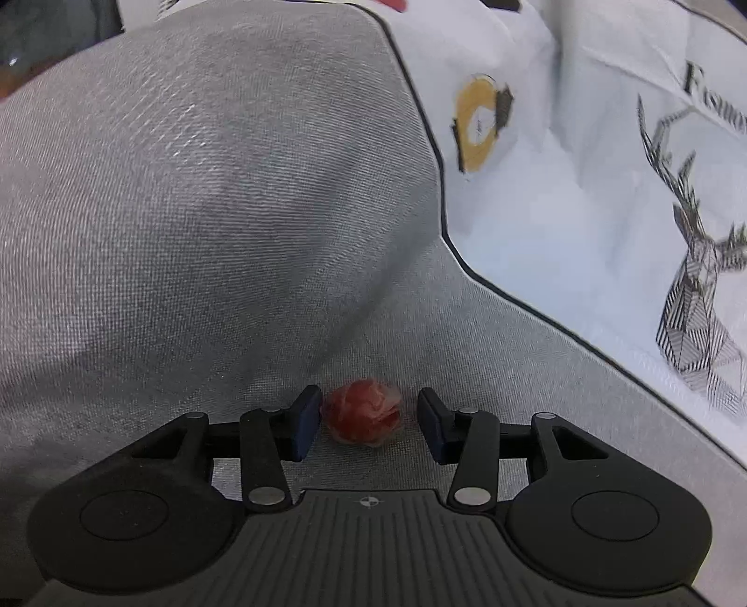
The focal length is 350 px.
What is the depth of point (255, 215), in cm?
10.6
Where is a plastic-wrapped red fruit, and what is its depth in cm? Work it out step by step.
Location: (362, 412)
Edges: (359, 443), (362, 379)
Apparent size = √((362 − 359)² + (443 − 379)²) = 64 px
Physical size ≈ 2.7 cm
Distance from the camera = focal length × physical size ÷ apparent size = 350 × 2.7 ÷ 64 = 14.8 cm
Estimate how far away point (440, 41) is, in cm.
13.1
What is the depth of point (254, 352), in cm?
14.1
